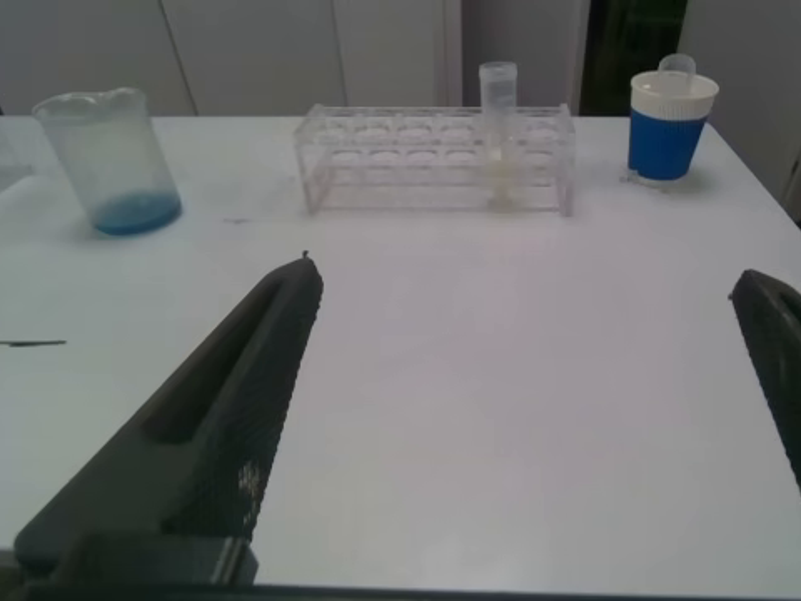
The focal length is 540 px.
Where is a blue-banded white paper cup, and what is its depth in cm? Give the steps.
Location: (673, 92)
Opposite edges: (670, 178), (676, 55)
Span in pixels = √((676 − 670)² + (178 − 55)²) = 123 px
True span ≈ 11.3 cm
Depth = focal length × true span ÷ span in pixels = 540 × 11.3 ÷ 123 = 49.6 cm
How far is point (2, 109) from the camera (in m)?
1.270
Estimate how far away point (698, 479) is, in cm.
28.1
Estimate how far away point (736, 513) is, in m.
0.266
